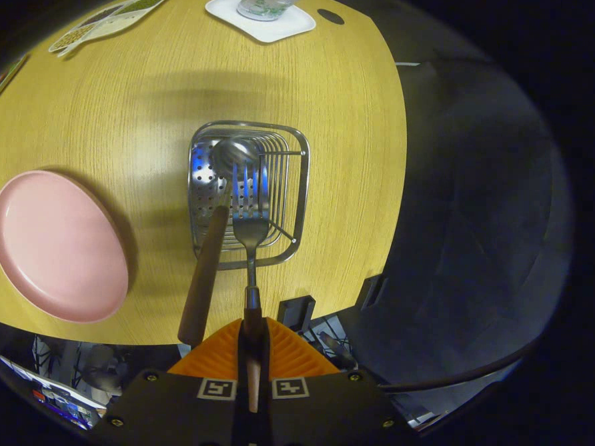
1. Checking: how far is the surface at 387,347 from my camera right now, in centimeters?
57.2 cm
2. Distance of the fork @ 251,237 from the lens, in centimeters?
13.5 cm
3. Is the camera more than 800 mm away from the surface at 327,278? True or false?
false
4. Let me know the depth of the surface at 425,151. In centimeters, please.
50.1 cm
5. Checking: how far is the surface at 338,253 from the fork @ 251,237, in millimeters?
221 mm
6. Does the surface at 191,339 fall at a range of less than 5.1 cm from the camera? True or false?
false
